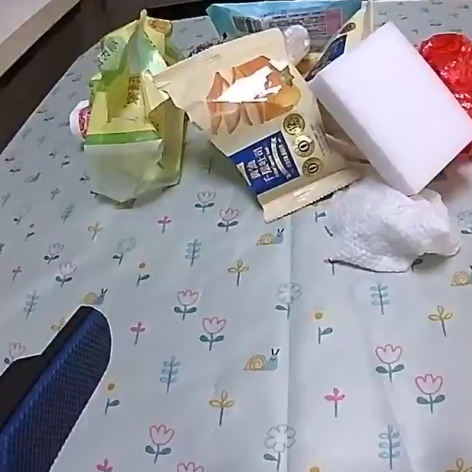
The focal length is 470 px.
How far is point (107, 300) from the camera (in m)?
0.304
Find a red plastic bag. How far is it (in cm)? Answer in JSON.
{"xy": [461, 77], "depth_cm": 36.9}
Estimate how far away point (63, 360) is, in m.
0.083
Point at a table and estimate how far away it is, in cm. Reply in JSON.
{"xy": [297, 436], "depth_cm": 22.0}
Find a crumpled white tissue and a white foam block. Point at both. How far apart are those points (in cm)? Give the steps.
Crumpled white tissue: at (392, 234), depth ≈ 28.4 cm
White foam block: at (392, 108), depth ≈ 29.8 cm
Gap in the image plane ≈ 7.9 cm
Depth gap = 29.8 - 28.4 = 1.4 cm
Total distance = √(gap in the image plane² + depth gap²) = √(7.9² + 1.4²) = 8.0 cm
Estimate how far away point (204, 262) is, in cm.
32.3
